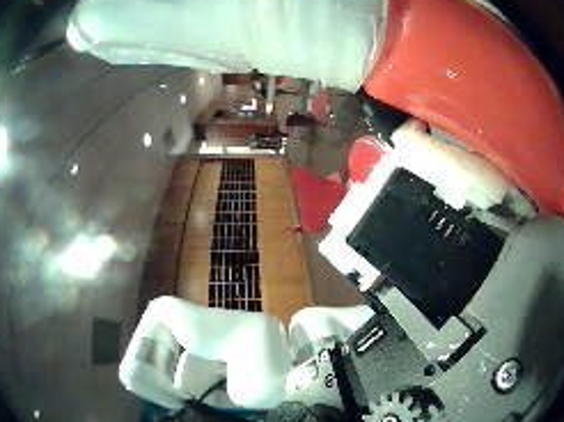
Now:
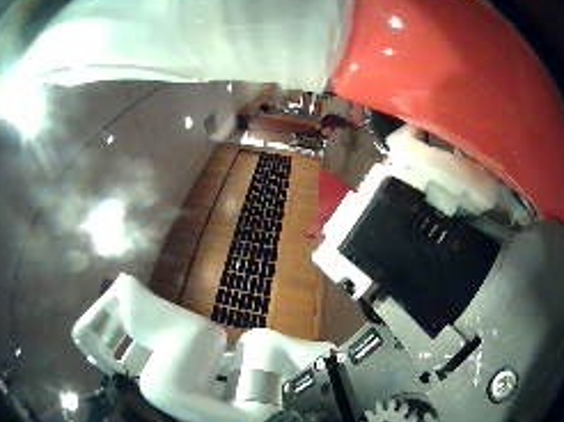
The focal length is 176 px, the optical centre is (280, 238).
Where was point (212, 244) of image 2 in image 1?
[192, 259]
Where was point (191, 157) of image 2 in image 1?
[155, 174]
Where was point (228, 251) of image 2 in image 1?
[210, 262]
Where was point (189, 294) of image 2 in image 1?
hidden
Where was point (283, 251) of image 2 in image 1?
[263, 251]
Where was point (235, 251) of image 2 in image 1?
[216, 261]
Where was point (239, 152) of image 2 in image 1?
[201, 162]
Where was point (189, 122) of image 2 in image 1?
[148, 139]
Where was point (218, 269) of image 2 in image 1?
[205, 282]
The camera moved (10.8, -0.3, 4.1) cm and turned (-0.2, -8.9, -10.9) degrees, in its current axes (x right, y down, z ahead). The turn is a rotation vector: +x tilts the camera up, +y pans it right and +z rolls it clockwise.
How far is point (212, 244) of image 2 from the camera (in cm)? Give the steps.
Match in image 1: (192, 259)
Lens distortion: too large to triangulate
Depth by eye ~ 313.4 cm
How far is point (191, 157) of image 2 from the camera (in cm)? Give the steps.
Match in image 1: (155, 174)
Lens distortion: too large to triangulate
Depth by eye ~ 317.5 cm
